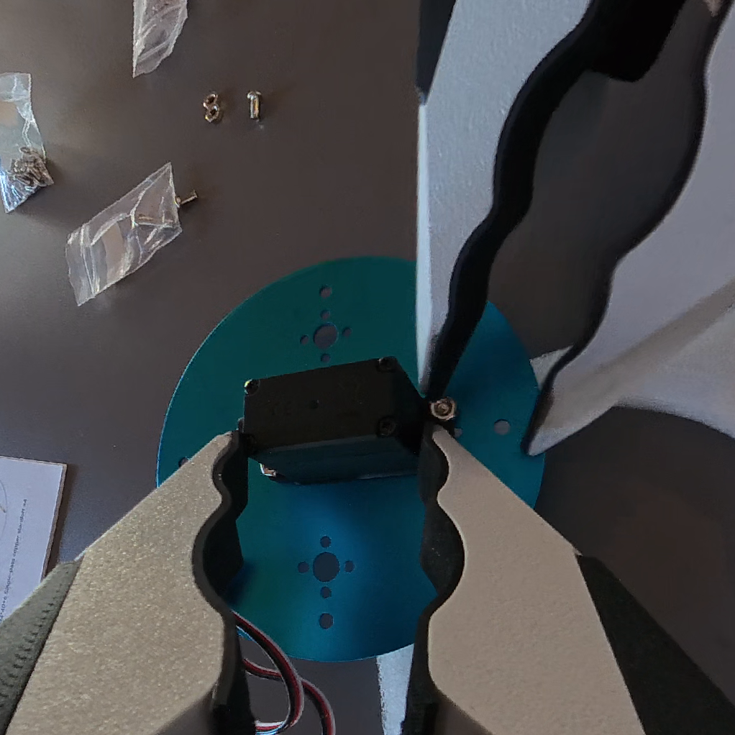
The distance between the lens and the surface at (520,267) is 7.3 inches.
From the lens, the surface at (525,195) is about 5.4 inches away.
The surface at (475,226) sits 5.1 inches from the camera.
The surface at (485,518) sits 3.9 inches from the camera.
